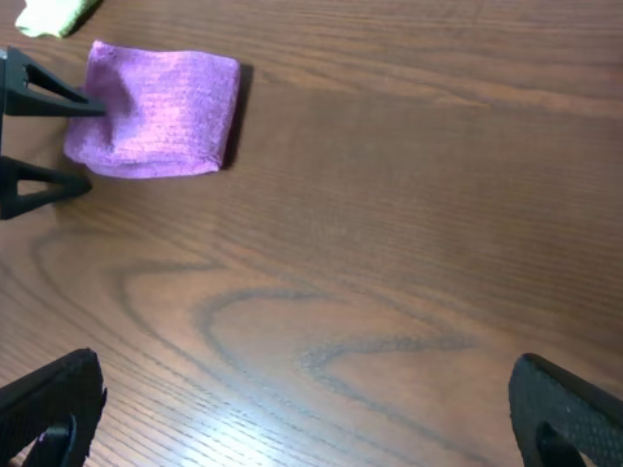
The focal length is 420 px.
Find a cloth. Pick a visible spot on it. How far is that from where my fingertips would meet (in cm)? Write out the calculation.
Where the fingertips would meet: pixel (300, 386), depth ≈ 9.5 cm
Cloth: pixel (168, 91), depth ≈ 37.4 cm
Ahead = object depth - fingertip depth = 37.4 - 9.5 = 27.9 cm
Right of the fingertips ≈ -11.9 cm
Down from the fingertips ≈ -16.0 cm
Straight-line distance = sqrt(ahead^2 + right^2 + down^2) = sqrt(27.9^2 + (-11.9)^2 + (-16.0)^2) = 34.3 cm
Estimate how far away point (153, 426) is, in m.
0.31
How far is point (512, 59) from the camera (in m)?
0.33
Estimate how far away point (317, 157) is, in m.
0.35
